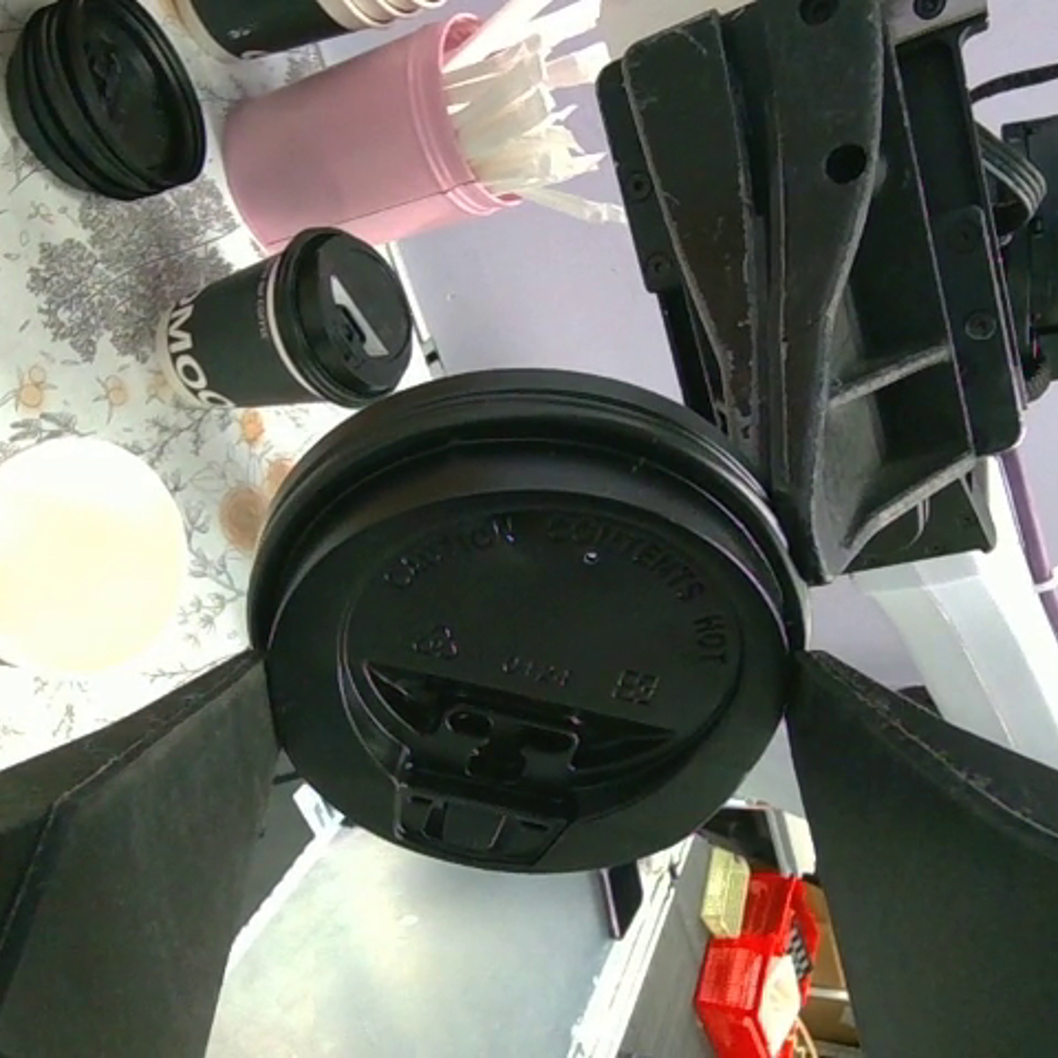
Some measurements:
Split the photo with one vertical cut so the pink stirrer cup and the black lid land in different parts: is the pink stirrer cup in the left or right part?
left

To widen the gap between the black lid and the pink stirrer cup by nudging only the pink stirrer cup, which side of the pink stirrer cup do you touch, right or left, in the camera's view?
right

